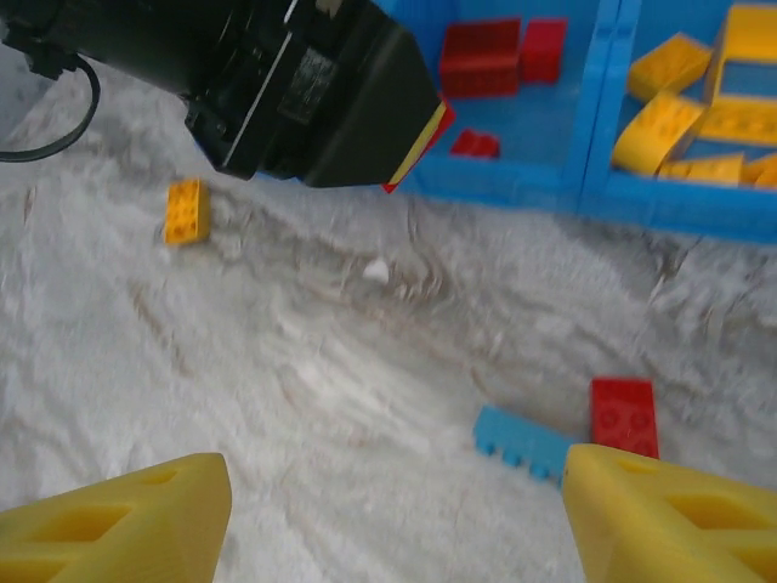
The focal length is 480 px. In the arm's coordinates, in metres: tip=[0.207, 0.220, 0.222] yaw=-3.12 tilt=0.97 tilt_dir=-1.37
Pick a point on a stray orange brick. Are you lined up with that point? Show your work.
Stray orange brick: pixel (185, 213)
Where the gripper would land if lowered vertically: (486, 522)
Gap right in the image ≈ -0.228 m
Gap up in the image ≈ 0.244 m
Image right, in the arm's axes = (cos(yaw), sin(yaw)) = (cos(-3.12), sin(-3.12)) = (-1.000, -0.022)
Image up, in the arm's axes = (-sin(yaw), cos(yaw)) = (0.022, -1.000)
Move = gap right · image right + gap up · image up = -0.228 · (-1.000, -0.022) + 0.244 · (0.022, -1.000) = (0.233, -0.239) m
New position = tip + move = (0.207, 0.220) + (0.233, -0.239) = (0.440, -0.019) m
Distance to move = √(0.233² + (-0.239)²) = 0.334 m
Lined up (within 0.02 m)? 0.334 ≥ 0.02, so no
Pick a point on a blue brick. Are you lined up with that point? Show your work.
Blue brick: pixel (522, 443)
Where the gripper would land if lowered vertically: (486, 522)
Gap right in the image ≈ 0.026 m
Gap up in the image ≈ 0.035 m
Image right, in the arm's axes = (cos(yaw), sin(yaw)) = (cos(-3.12), sin(-3.12)) = (-1.000, -0.022)
Image up, in the arm's axes = (-sin(yaw), cos(yaw)) = (0.022, -1.000)
Move = gap right · image right + gap up · image up = 0.026 · (-1.000, -0.022) + 0.035 · (0.022, -1.000) = (-0.025, -0.036) m
New position = tip + move = (0.207, 0.220) + (-0.025, -0.036) = (0.182, 0.184) m
Distance to move = √((-0.025)² + (-0.036)²) = 0.044 m
Lined up (within 0.02 m)? 0.044 ≥ 0.02, so no
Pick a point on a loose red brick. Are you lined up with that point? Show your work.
Loose red brick: pixel (623, 415)
Where the gripper would land if lowered vertically: (486, 522)
Gap right in the image ≈ 0.082 m
Gap up in the image ≈ 0.049 m
Image right, in the arm's axes = (cos(yaw), sin(yaw)) = (cos(-3.12), sin(-3.12)) = (-1.000, -0.022)
Image up, in the arm's axes = (-sin(yaw), cos(yaw)) = (0.022, -1.000)
Move = gap right · image right + gap up · image up = 0.082 · (-1.000, -0.022) + 0.049 · (0.022, -1.000) = (-0.081, -0.051) m
New position = tip + move = (0.207, 0.220) + (-0.081, -0.051) = (0.126, 0.169) m
Distance to move = √((-0.081)² + (-0.051)²) = 0.096 m
Lined up (within 0.02 m)? 0.096 ≥ 0.02, so no
